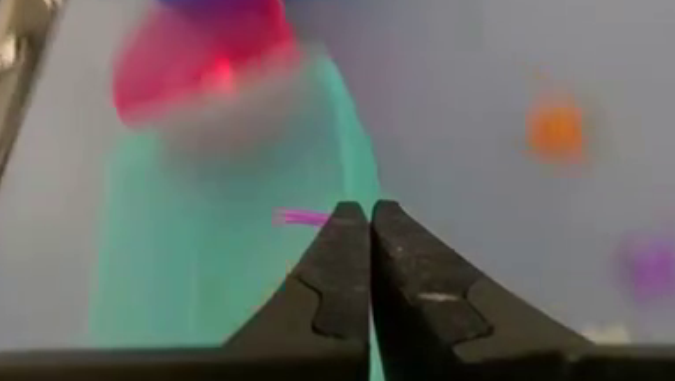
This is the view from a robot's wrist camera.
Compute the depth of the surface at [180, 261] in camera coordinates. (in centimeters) Approx. 31.3 centimeters.
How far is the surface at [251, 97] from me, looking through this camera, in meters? Approx. 0.299 meters.
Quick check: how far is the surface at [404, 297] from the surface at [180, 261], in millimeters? Approx. 253 millimeters.
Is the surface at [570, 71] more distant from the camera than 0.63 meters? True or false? False.
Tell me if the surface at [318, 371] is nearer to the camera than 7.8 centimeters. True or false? True.
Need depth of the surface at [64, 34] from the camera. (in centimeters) Approx. 48.9 centimeters.
